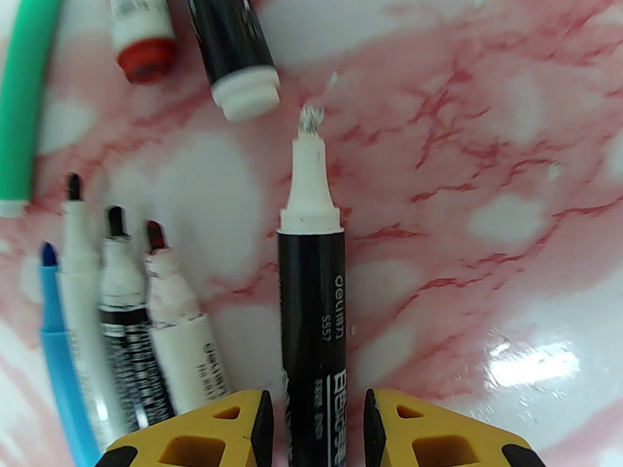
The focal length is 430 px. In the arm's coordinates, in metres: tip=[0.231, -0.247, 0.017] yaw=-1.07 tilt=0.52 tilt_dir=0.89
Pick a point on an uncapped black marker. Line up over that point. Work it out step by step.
Uncapped black marker: pixel (311, 311)
Going straight down, the gripper lands at: (294, 391)
Error right in the picture ~ 0.005 m
Error up in the picture ~ 0.021 m
Picture right, in the arm's axes = (cos(yaw), sin(yaw)) = (cos(-1.07), sin(-1.07)) = (0.480, -0.877)
Picture up, in the arm's axes = (-sin(yaw), cos(yaw)) = (0.877, 0.480)
Move = error right * picture right + error up * picture up = 0.005 * (0.480, -0.877) + 0.021 * (0.877, 0.480) = (0.021, 0.006) m
New position = tip + move = (0.231, -0.247) + (0.021, 0.006) = (0.252, -0.241) m
Distance to move = sqrt(0.021**2 + 0.006**2) = 0.022 m
Lined up before moving (within 0.02 m)? 0.022 >= 0.02, so no
